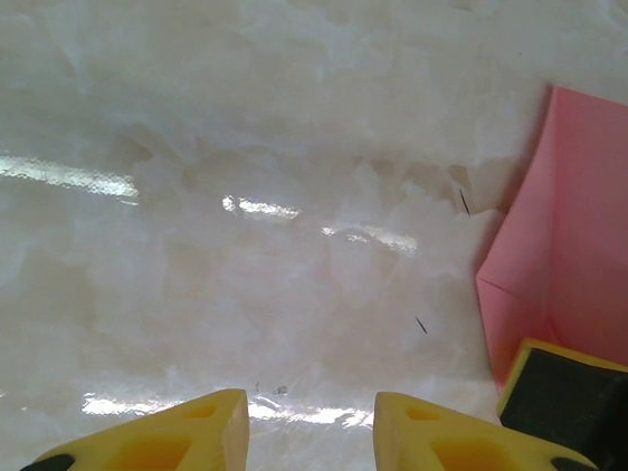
Prompt: Give me the depth of the plane at column 589, row 237. I need it in inches. Digits only.
Response: 8.0

Prompt: The point at column 20, row 255 nearer to the lens than the point at column 346, row 25? True or false?
Response: true

Prompt: closest to cam between the point at column 222, row 118 and the point at column 489, row 268?
Response: point at column 222, row 118

Prompt: What's the z-distance of the point at column 354, row 355 from the camera, in inches? Digits only.
Response: 7.5

Prompt: Let me know the depth of the point at column 502, row 162. I need it in inches. Digits only.
Response: 7.9

Prompt: Compute the depth of the point at column 222, row 358 in camera coordinates. I need it in inches. Digits only.
Response: 6.9

